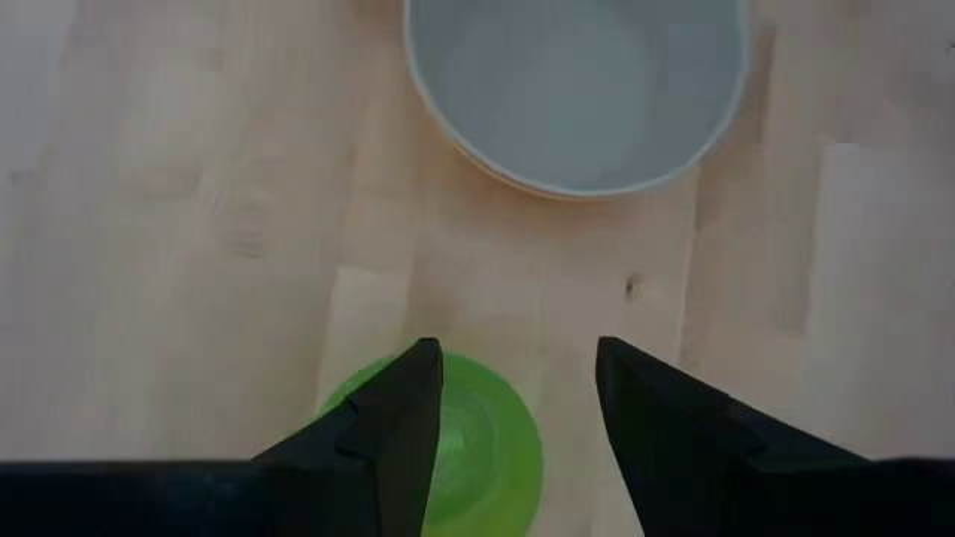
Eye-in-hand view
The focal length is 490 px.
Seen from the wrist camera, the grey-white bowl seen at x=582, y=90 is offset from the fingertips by 0.052 m right.
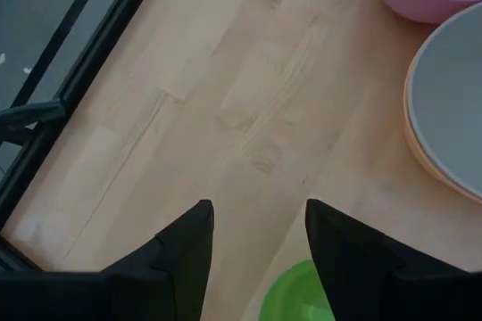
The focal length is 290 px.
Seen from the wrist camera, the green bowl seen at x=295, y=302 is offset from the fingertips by 0.046 m right.
